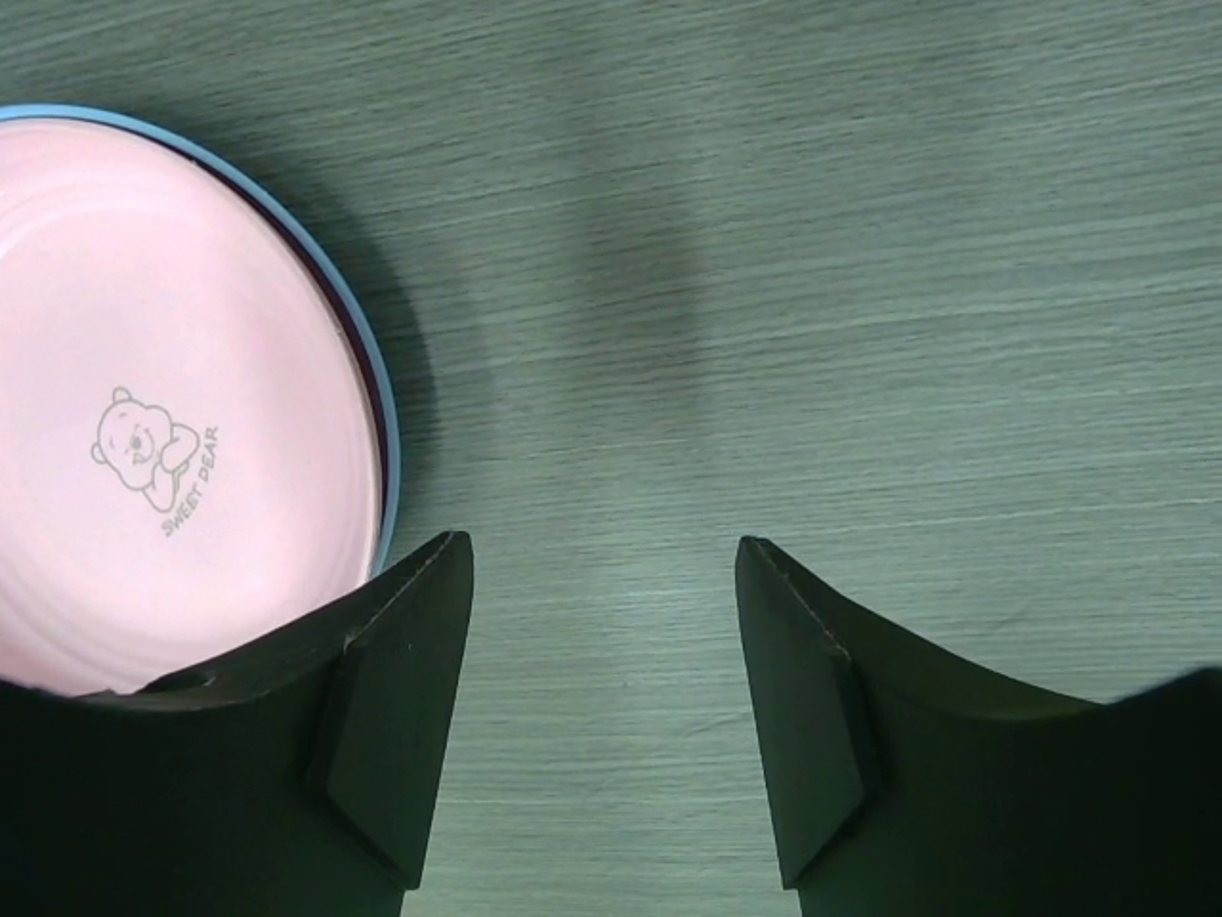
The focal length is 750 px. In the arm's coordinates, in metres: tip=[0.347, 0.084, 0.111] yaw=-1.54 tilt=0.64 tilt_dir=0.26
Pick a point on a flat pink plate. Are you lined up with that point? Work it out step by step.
Flat pink plate: at (174, 383)
Where the gripper would land if lowered straight down: (653, 443)
Offset right in the image ≈ -0.155 m
Offset up in the image ≈ 0.018 m
Image right, in the arm's axes = (cos(yaw), sin(yaw)) = (cos(-1.54), sin(-1.54)) = (0.031, -1.000)
Image up, in the arm's axes = (-sin(yaw), cos(yaw)) = (1.000, 0.031)
Move = offset right * image right + offset up * image up = -0.155 * (0.031, -1.000) + 0.018 * (1.000, 0.031) = (0.013, 0.156) m
Goal = tip + move = (0.347, 0.084) + (0.013, 0.156) = (0.360, 0.240) m
Distance to move = sqrt(0.013^2 + 0.156^2) = 0.157 m
Lined up (within 0.02 m)? 0.157 >= 0.02, so no
